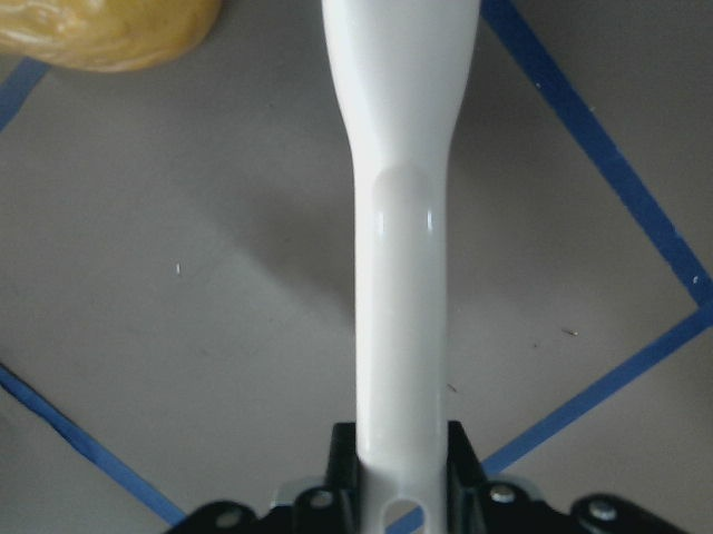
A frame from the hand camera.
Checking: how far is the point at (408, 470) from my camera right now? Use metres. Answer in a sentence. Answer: From the lens, the point at (408, 470) is about 0.124 metres away.
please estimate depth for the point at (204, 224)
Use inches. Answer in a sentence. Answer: The camera sees the point at (204, 224) at a depth of 7.9 inches.
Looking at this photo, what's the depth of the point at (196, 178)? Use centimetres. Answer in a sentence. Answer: From the viewpoint of this photo, the point at (196, 178) is 19.5 centimetres away.
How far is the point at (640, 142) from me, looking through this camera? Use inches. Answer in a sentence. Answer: The z-distance from the camera to the point at (640, 142) is 7.5 inches.
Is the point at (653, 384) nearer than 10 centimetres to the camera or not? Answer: No.
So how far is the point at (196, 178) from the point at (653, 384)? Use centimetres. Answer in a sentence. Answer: The point at (653, 384) lies at a distance from the point at (196, 178) of about 20.8 centimetres.
